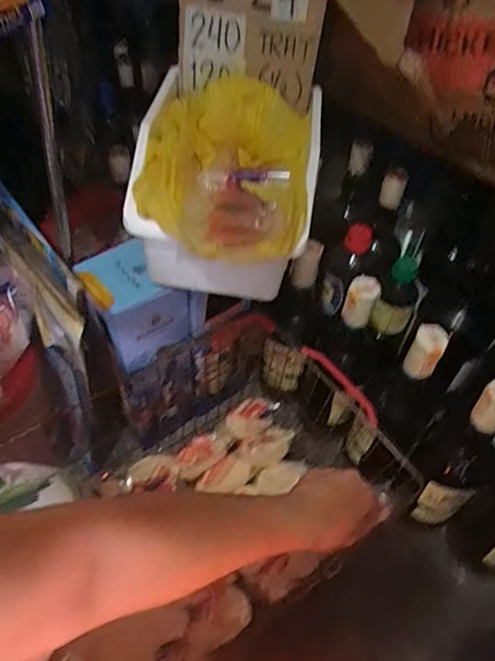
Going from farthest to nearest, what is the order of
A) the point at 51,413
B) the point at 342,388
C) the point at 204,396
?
the point at 204,396 > the point at 342,388 > the point at 51,413

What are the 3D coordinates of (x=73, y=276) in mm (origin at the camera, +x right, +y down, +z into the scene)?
(-201, -62, 594)

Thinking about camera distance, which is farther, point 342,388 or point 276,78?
point 342,388

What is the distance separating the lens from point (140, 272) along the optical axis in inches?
24.15

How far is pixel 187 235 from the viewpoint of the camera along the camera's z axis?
0.460 m

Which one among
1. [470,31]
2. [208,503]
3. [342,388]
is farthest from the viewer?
[342,388]

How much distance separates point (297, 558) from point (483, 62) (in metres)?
0.548

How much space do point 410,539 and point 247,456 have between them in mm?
264

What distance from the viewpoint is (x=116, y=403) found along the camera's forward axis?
0.677 meters

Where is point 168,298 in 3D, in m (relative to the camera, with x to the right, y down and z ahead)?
(-0.091, -0.037, 0.596)

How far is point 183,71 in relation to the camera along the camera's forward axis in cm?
59.0

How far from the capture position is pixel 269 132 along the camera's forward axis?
1.908 ft

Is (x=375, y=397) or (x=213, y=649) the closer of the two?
(x=213, y=649)

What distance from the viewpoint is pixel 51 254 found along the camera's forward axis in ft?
2.001

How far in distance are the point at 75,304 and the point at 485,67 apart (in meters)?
0.487

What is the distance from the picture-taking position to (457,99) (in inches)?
19.70

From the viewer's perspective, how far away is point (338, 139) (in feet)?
2.719

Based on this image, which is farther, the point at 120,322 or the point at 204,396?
the point at 204,396

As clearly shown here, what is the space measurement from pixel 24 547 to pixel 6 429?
1.272ft

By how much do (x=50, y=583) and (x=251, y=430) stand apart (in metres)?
0.508

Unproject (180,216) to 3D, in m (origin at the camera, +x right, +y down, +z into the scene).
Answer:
(-0.063, -0.106, 0.478)

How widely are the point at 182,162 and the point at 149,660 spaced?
1.718 ft

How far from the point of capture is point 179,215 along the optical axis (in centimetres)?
47.8
